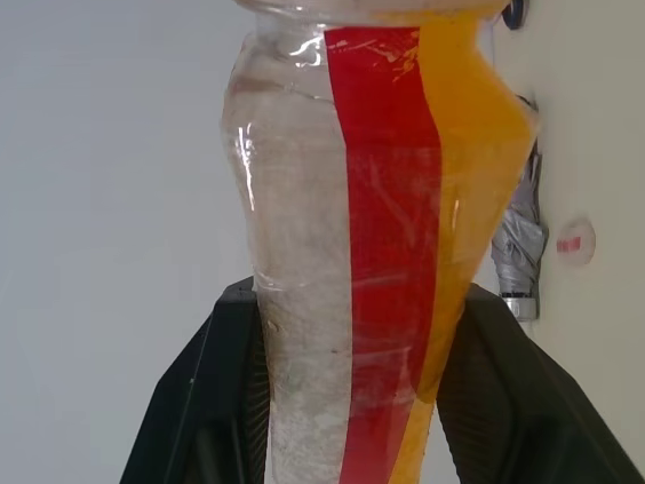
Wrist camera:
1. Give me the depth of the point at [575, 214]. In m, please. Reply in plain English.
The estimated depth of the point at [575, 214] from the camera is 0.403 meters.
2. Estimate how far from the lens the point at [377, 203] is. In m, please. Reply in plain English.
The point at [377, 203] is at a depth of 0.063 meters.
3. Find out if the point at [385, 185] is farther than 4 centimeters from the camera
Yes.
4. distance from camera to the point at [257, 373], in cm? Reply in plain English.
In this image, the depth of the point at [257, 373] is roughly 7.1 centimeters.
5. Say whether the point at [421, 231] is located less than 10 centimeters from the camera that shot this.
Yes.
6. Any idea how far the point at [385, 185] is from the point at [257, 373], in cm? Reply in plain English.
The straight-line distance between the point at [385, 185] and the point at [257, 373] is 3.5 centimeters.
